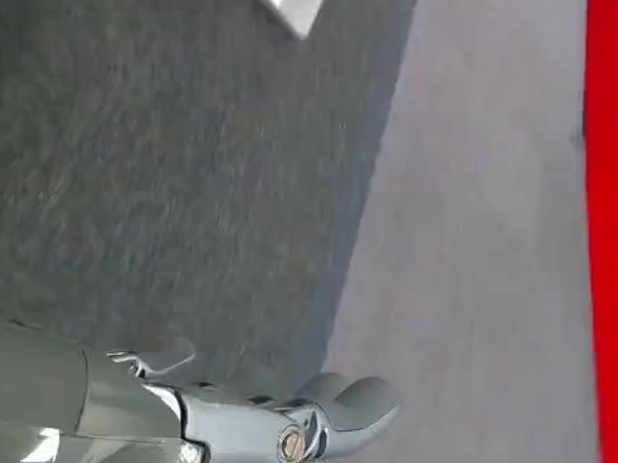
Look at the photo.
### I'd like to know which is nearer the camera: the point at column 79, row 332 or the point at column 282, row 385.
the point at column 79, row 332

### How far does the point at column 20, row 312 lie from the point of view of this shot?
91.0 cm

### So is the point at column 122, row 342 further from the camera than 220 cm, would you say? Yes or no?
no

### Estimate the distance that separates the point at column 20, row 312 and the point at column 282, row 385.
65.4 cm

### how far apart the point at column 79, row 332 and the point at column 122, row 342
9.3 cm

